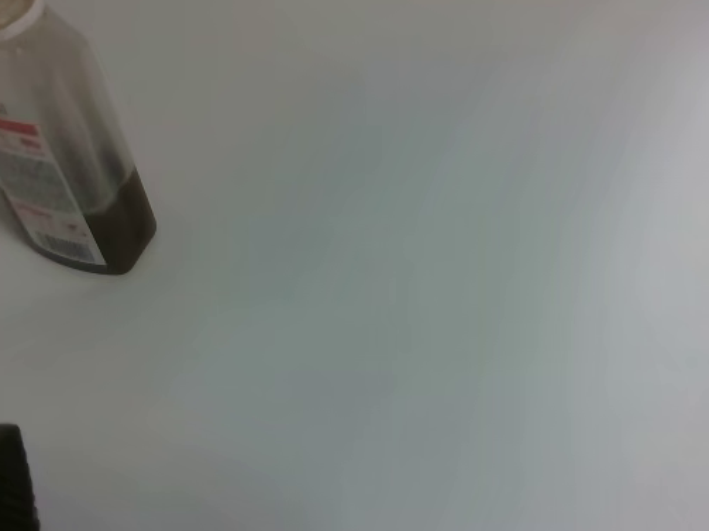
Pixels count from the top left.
Of the point at (541, 200) and the point at (594, 427), which lies nearer to the camera?
Answer: point at (594, 427)
What's the range from the camera to the point at (539, 96) in m?
Answer: 0.522
Range to the point at (168, 371) in m?
Answer: 0.395
Could you estimate how far the point at (441, 451) is from the camera in m?
Answer: 0.373
How far does the point at (110, 202) lie from the point of view of this shot in m?
Answer: 0.395
How far away from the viewer does the point at (420, 250) sit in m?
Answer: 0.445
